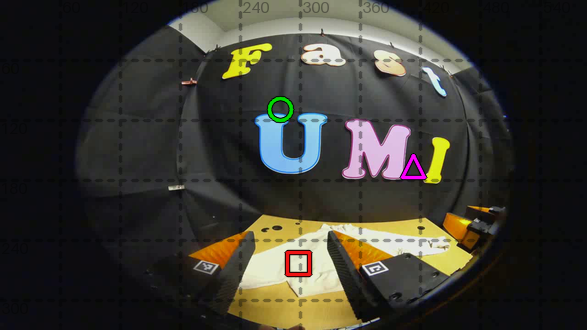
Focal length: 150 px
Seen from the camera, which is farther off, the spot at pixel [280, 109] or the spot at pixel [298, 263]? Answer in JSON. {"result": "spot at pixel [280, 109]"}
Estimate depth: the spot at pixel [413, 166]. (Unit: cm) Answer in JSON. {"result_cm": 55.9}
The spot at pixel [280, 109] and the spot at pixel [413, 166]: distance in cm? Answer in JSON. {"result_cm": 73.3}
